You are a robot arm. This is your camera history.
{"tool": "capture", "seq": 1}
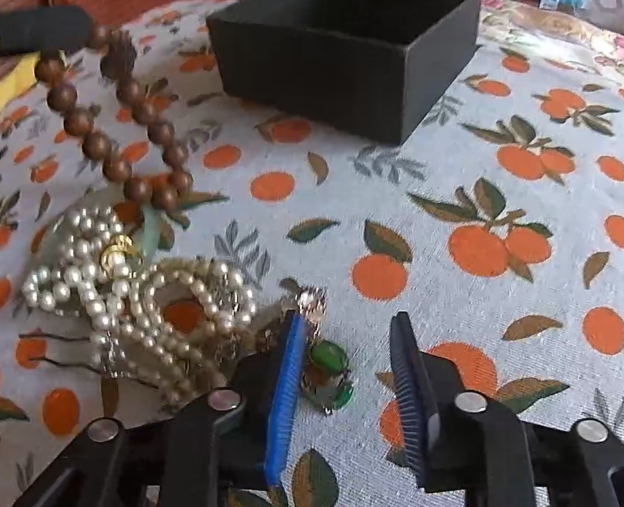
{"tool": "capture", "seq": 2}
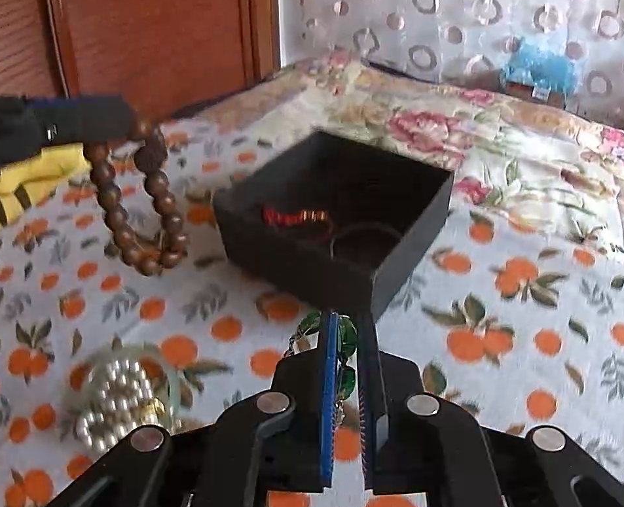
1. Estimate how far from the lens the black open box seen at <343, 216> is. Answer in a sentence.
I'd estimate 33.1 centimeters.
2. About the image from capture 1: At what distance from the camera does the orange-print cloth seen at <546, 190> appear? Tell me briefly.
About 16.9 centimeters from the camera.
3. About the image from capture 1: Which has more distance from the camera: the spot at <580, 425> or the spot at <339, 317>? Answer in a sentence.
The spot at <339, 317> is farther.
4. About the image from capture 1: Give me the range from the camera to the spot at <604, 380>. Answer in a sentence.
The camera is 11.3 centimeters from the spot at <604, 380>.
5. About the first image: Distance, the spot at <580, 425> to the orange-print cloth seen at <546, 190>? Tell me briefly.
Close to 13.8 centimeters.
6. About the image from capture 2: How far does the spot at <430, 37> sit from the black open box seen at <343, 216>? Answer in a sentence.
They're about 190.5 centimeters apart.
